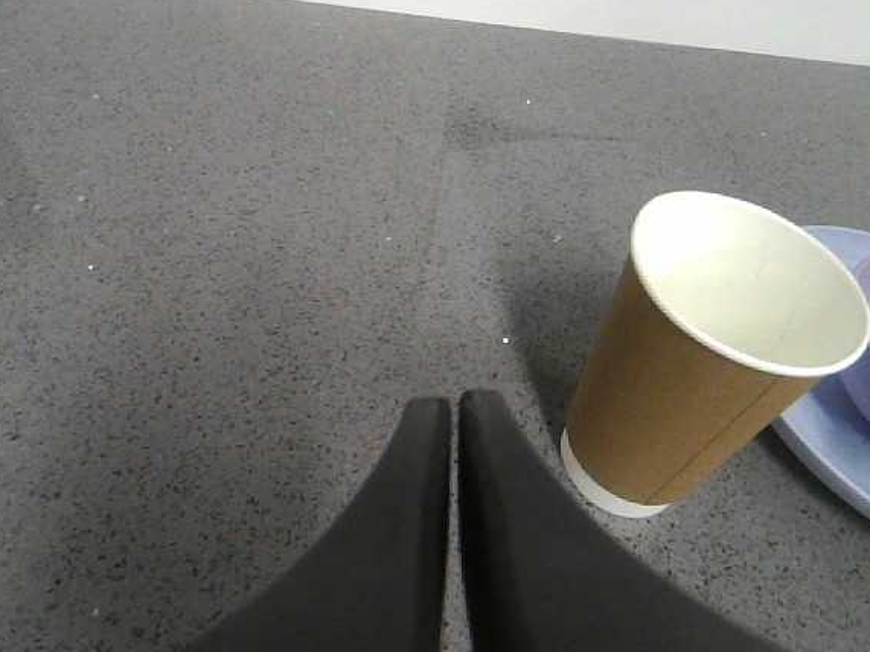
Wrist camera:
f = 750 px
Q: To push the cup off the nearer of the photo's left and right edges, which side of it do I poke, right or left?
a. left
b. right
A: a
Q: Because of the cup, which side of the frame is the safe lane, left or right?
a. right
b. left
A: b
